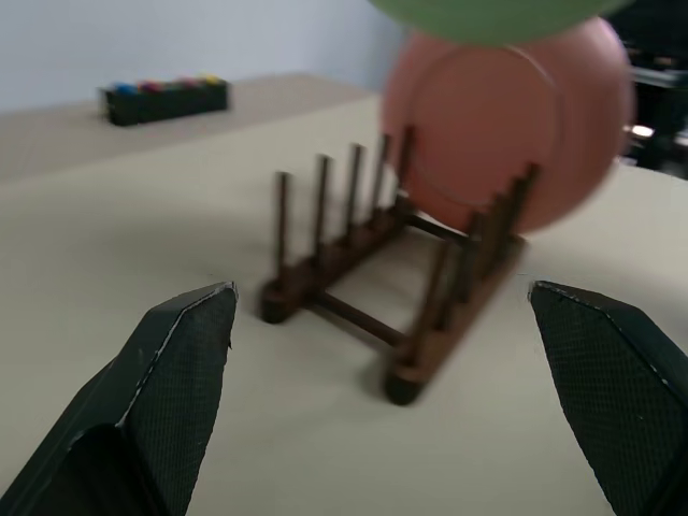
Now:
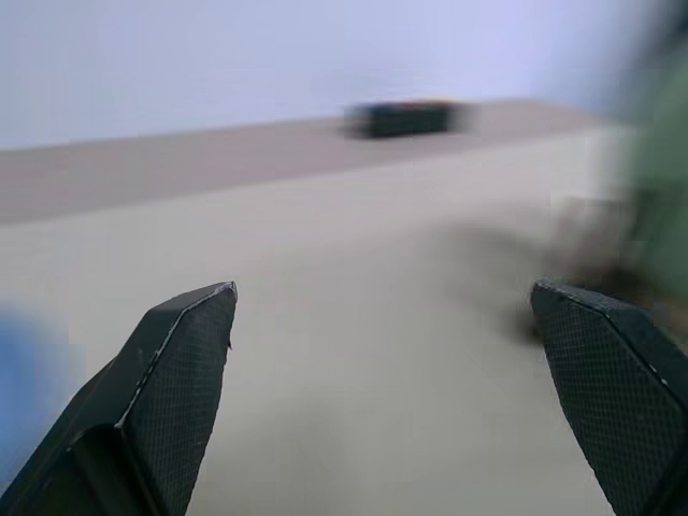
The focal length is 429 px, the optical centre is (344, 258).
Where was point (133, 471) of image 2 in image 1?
on the gripper
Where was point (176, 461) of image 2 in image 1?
on the gripper
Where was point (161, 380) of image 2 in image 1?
on the gripper
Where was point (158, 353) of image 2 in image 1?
on the gripper
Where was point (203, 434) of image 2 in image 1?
on the gripper
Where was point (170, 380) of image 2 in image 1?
on the gripper
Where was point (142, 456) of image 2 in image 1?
on the gripper
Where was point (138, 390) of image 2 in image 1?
on the gripper
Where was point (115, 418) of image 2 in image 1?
on the gripper
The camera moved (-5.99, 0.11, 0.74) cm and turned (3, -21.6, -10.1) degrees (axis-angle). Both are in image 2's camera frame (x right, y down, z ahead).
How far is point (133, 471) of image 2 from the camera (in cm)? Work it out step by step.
Same point in image 1: it moves with the camera, so can't triangulate
Estimated depth ~ 5.9 cm
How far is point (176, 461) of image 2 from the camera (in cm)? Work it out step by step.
Same point in image 1: it moves with the camera, so can't triangulate
Estimated depth ~ 6.8 cm
